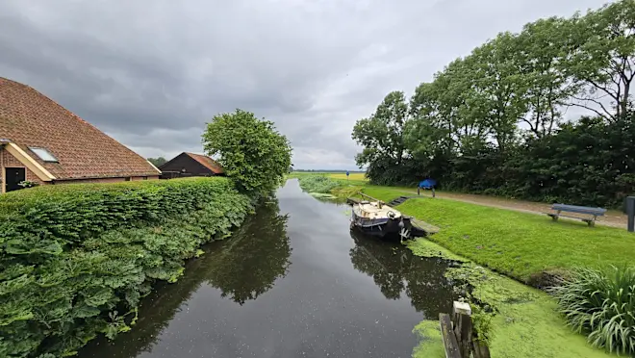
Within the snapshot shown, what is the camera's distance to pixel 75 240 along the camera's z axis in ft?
20.6

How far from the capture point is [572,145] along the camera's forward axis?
16938mm

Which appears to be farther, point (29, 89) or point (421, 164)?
point (421, 164)

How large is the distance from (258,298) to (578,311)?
8.15 meters

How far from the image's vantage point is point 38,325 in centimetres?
458

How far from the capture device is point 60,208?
592 centimetres

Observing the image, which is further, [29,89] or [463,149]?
[463,149]

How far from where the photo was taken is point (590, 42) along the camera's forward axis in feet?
52.1

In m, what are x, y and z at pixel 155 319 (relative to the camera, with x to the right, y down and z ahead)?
(-4.29, 3.71, 6.65)

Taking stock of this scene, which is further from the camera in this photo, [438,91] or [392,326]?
[438,91]

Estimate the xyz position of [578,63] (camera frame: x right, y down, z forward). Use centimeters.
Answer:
(1680, -739, 1616)

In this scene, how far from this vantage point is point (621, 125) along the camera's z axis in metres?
15.3

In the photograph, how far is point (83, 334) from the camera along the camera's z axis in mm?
5430

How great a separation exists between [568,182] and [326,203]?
21.3 metres

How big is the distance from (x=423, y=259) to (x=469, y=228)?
3.67 m

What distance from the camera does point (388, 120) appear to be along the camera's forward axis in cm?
4131

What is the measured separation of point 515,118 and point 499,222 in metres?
14.1

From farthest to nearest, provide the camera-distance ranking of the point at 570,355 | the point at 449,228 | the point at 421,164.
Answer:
the point at 421,164 > the point at 449,228 > the point at 570,355

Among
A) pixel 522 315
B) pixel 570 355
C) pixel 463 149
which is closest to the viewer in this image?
pixel 570 355

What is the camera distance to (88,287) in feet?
18.0

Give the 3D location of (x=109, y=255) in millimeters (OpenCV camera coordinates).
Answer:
(-5460, 2005, 6586)

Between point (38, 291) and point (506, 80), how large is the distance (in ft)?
92.1

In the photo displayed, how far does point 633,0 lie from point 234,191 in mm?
28928
